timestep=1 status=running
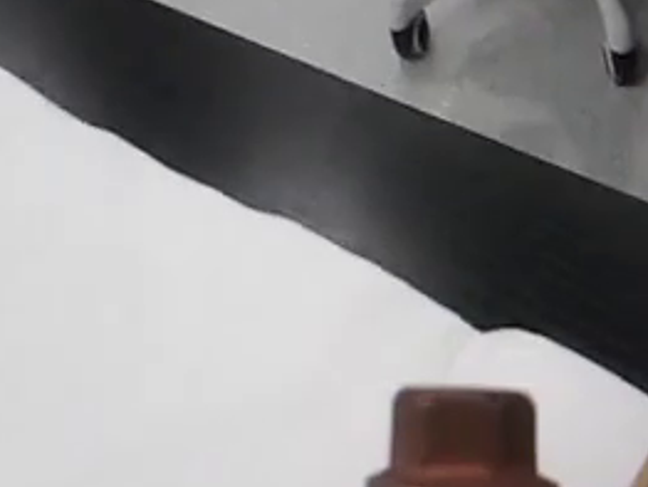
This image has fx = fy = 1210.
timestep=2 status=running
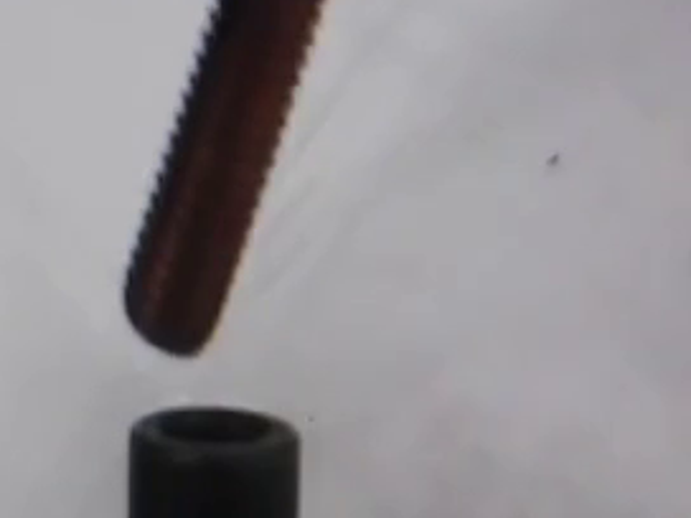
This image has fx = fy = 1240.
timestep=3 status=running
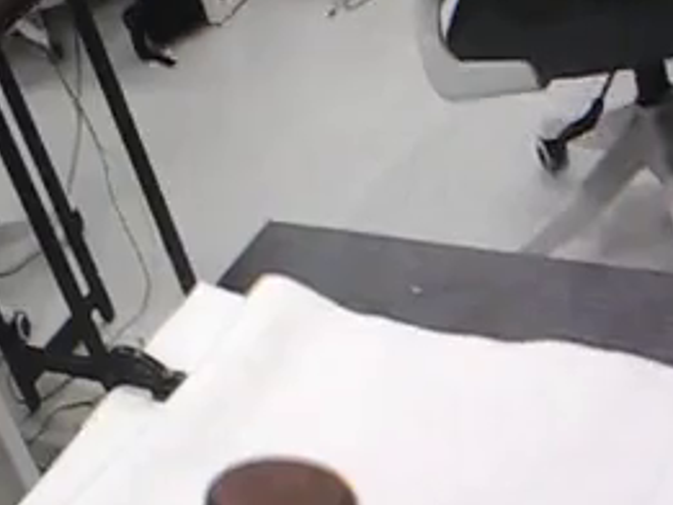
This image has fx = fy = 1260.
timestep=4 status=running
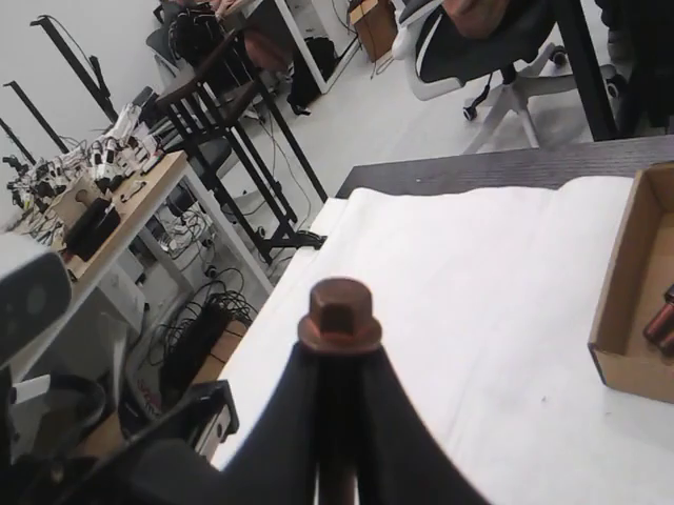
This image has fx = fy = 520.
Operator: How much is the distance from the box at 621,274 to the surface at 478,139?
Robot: 169.8 cm
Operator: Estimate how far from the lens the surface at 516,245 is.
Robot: 52.2 cm
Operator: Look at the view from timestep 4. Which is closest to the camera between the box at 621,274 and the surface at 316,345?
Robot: the surface at 316,345
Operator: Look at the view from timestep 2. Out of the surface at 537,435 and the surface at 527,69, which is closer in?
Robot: the surface at 537,435
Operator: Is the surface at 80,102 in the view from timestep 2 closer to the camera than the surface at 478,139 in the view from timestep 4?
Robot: yes
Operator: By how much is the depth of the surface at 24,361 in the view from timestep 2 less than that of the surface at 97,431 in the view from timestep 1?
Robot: 7.9 cm
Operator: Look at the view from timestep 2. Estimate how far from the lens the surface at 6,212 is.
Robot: 37.2 cm
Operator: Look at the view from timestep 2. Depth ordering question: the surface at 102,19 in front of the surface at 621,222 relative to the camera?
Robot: no
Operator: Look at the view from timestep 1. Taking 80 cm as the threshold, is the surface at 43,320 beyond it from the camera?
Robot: no
